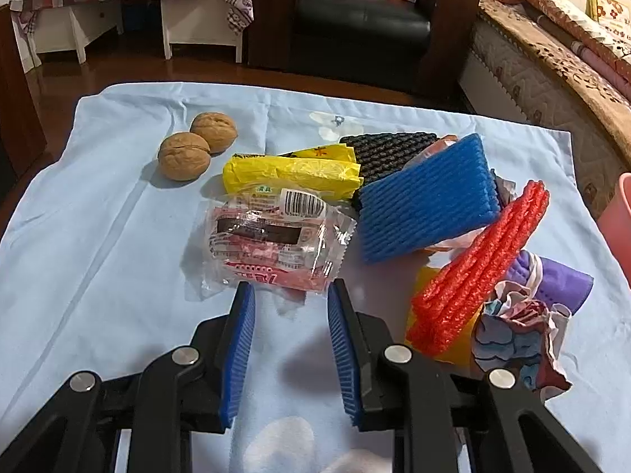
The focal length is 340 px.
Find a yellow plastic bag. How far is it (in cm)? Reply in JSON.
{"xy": [335, 180], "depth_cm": 22.0}
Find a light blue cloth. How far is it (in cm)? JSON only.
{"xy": [95, 268], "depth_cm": 18.5}
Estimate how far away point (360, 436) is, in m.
0.139
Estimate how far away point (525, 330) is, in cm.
11.7
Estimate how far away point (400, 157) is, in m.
0.268
